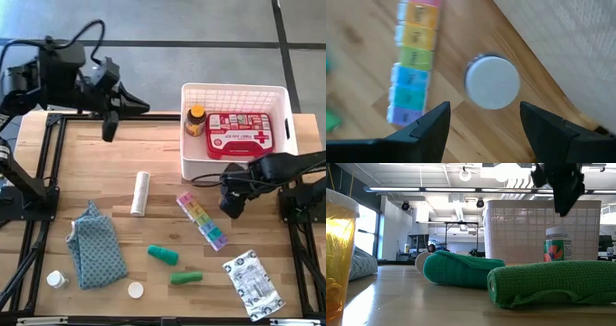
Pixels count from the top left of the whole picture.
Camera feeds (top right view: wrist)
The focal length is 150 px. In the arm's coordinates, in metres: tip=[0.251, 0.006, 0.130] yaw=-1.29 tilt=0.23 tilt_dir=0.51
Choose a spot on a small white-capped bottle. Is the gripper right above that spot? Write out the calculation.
Small white-capped bottle: pixel (491, 82)
Where the gripper would land: (485, 96)
Offset right in the picture: about 0.006 m
Offset up in the picture: about 0.013 m
Picture right, in the arm's axes = (cos(yaw), sin(yaw)) = (cos(-1.29), sin(-1.29)) = (0.277, -0.961)
Picture up, in the arm's axes = (-sin(yaw), cos(yaw)) = (0.961, 0.277)
Move = offset right * picture right + offset up * picture up = 0.006 * (0.277, -0.961) + 0.013 * (0.961, 0.277) = (0.014, -0.002) m
Target = tip + move = (0.251, 0.006) + (0.014, -0.002) = (0.265, 0.004) m
Length of the move = sqrt(0.014^2 + (-0.002)^2) = 0.014 m
Lined up (within 0.02 m)? 0.014 < 0.02, so yes
